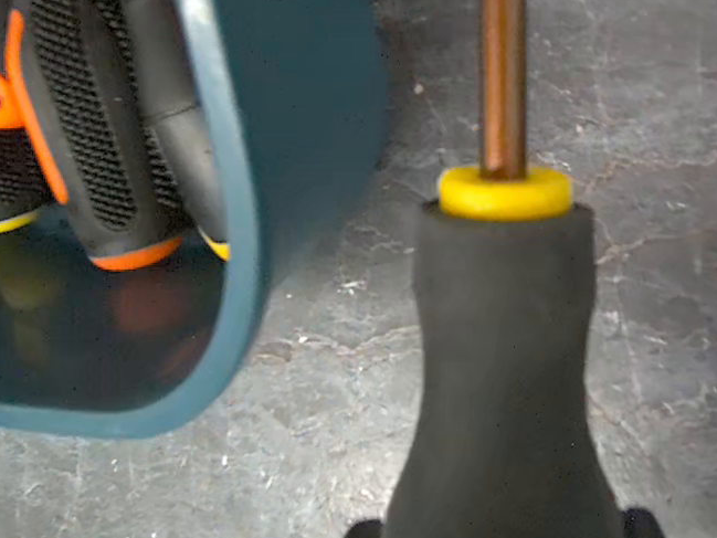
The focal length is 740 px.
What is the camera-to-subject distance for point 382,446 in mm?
178

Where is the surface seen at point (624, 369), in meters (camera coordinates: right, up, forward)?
(0.053, -0.018, 0.144)

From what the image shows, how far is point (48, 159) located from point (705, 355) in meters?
0.139

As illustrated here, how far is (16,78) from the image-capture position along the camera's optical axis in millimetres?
165

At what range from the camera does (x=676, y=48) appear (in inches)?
5.38

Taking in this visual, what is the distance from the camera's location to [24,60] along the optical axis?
162 millimetres

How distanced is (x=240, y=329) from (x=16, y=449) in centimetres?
15.4

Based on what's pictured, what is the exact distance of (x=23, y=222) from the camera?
210 millimetres

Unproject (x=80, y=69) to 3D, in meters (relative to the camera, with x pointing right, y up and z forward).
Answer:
(-0.055, 0.039, 0.161)

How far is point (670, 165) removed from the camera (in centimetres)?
13.8

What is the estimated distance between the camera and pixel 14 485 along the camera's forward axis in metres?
0.250

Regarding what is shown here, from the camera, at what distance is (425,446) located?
0.278ft

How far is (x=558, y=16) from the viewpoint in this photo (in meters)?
0.151

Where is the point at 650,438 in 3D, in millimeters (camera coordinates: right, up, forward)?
(57, -30, 142)

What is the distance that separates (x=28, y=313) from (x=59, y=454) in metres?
0.062
